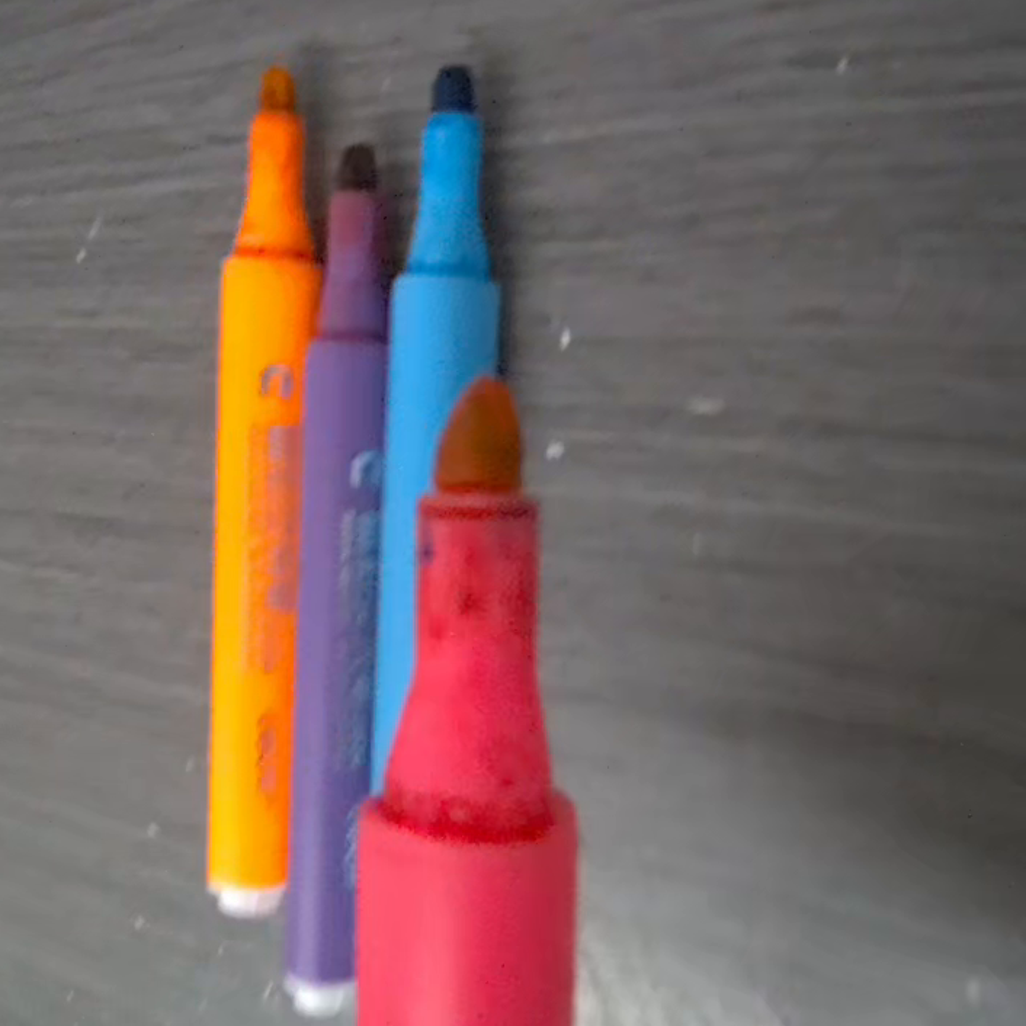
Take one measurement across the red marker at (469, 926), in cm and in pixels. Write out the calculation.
Actual size ≈ 1.4 cm
Endpoints: (358, 926), (574, 927)
Apparent size = √((574 − 358)² + (927 − 926)²) = 216 px
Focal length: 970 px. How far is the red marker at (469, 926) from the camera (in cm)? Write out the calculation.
Distance = focal length × actual size ÷ apparent size = 970 × 1.4 ÷ 216 = 6.3 cm
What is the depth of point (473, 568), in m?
0.060
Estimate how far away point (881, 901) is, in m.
0.123
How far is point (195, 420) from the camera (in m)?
0.171
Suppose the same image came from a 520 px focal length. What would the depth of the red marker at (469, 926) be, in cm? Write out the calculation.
Distance = focal length × actual size ÷ apparent size = 520 × 1.4 ÷ 216 = 3.4 cm
